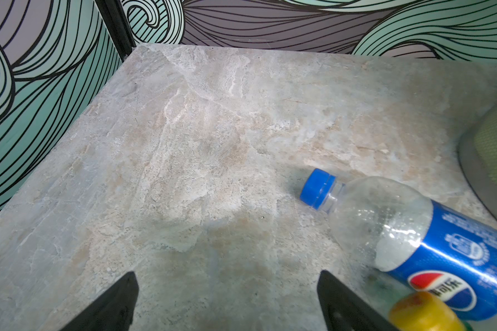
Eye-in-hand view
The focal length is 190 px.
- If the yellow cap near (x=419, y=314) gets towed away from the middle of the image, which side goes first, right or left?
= right
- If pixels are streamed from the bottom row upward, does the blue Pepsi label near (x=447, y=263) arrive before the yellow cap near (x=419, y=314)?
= no
